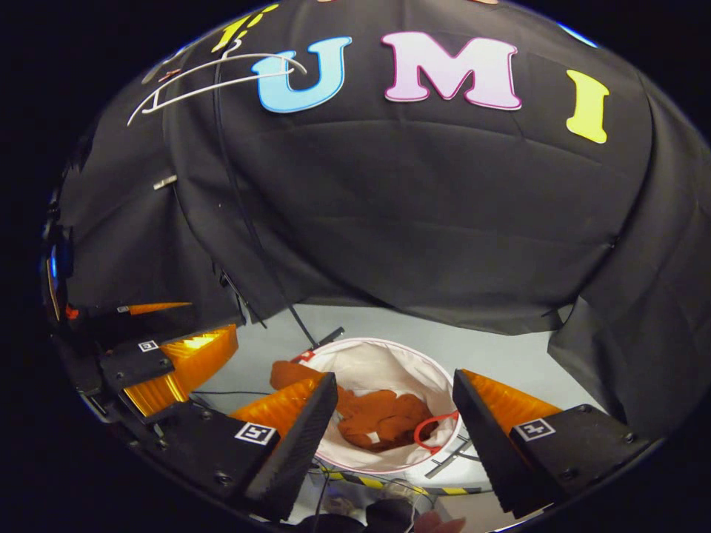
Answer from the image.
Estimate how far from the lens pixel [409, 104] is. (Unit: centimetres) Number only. 43.0
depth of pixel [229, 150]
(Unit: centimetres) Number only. 62.9
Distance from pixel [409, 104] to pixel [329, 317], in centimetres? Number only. 107.2
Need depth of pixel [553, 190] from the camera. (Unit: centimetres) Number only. 45.0
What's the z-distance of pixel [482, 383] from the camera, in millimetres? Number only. 108
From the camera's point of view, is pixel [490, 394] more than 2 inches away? Yes
